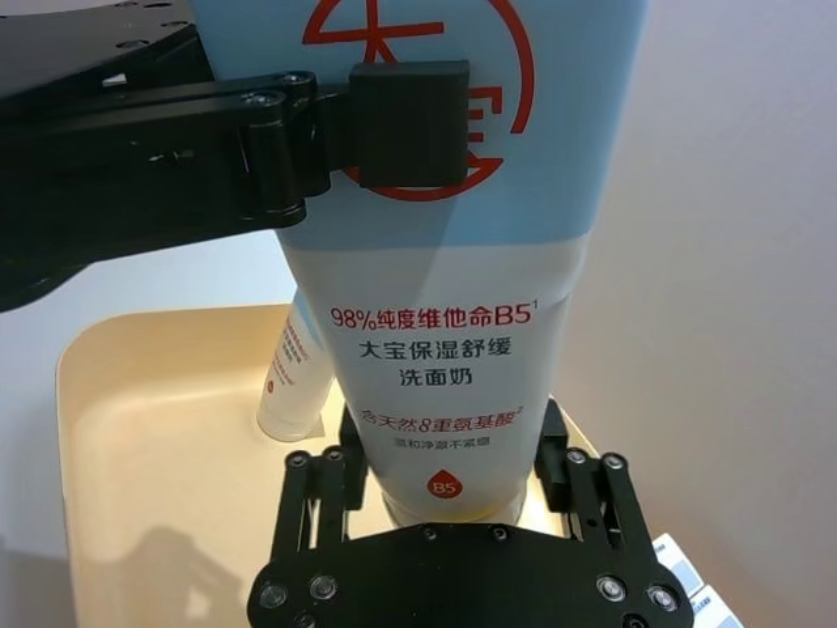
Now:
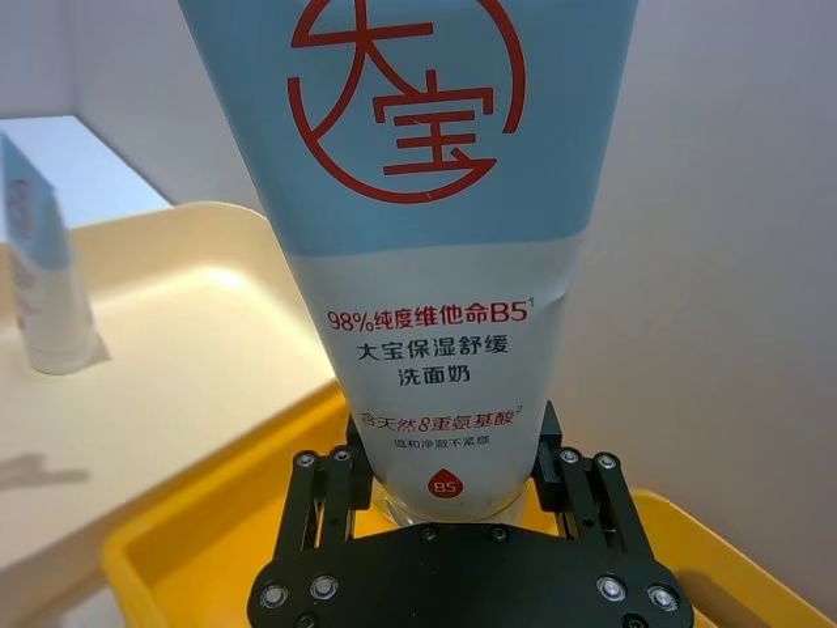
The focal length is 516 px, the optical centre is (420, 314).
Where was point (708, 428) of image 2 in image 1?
out of view
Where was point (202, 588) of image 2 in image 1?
out of view
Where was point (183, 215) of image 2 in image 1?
hidden
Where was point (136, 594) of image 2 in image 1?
out of view
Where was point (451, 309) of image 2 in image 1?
moved
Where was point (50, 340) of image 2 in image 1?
[290, 411]
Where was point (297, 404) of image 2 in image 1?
hidden
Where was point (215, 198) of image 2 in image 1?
hidden
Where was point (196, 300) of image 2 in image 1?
hidden
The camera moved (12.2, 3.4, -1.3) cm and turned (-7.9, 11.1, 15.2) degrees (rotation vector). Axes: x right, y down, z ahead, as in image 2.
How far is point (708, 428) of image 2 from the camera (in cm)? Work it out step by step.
In image 1: out of view, so can't triangulate
Depth by eye ≈ 29.5 cm
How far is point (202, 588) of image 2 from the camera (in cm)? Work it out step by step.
In image 1: out of view, so can't triangulate
Depth by eye ≈ 31.5 cm
